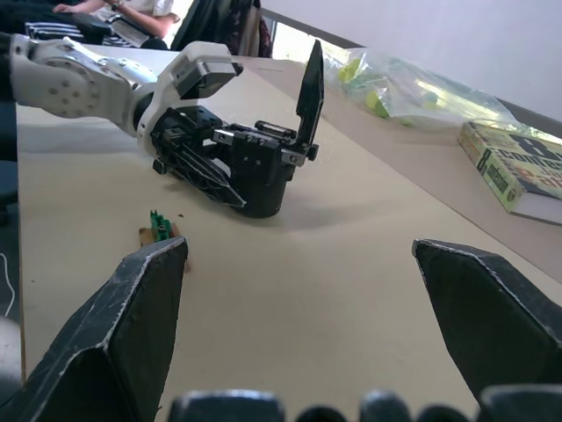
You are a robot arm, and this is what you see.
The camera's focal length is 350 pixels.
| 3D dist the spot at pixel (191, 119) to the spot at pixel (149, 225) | 3.8 inches. |
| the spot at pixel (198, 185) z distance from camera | 11.0 inches. |
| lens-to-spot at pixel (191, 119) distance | 11.3 inches. |
